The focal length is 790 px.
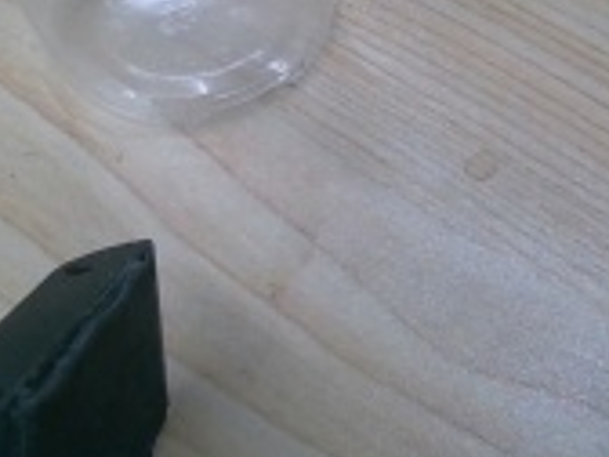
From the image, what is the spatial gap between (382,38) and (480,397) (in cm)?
6.4

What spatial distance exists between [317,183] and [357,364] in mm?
30

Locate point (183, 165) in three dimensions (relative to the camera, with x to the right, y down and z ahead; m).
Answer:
(-0.018, -0.010, 0.124)

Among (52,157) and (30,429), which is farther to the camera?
(52,157)

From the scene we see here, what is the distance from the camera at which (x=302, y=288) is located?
11.2cm

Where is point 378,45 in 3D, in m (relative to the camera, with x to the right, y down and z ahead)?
(0.013, -0.031, 0.133)

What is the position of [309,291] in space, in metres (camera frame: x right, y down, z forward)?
(0.001, 0.009, 0.111)

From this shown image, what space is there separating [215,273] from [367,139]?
32 millimetres

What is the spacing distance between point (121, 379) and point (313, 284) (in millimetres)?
40

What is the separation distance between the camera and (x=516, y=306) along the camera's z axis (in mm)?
108

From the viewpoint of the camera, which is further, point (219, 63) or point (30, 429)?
point (219, 63)

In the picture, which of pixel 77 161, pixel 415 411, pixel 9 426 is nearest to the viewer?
pixel 9 426

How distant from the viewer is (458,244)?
11.3 cm

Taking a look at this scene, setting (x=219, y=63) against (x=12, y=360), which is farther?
(x=219, y=63)

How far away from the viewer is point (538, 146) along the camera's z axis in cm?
12.1

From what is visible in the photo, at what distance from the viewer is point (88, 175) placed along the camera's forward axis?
124mm

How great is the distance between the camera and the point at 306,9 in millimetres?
132

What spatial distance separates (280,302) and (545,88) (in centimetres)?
5.6

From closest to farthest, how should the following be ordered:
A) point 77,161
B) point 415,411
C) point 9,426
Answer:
1. point 9,426
2. point 415,411
3. point 77,161

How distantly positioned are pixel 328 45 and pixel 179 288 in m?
0.05

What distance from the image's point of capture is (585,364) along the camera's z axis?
4.04 inches

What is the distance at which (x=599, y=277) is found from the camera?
0.357 ft

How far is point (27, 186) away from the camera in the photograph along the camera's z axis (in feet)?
0.41
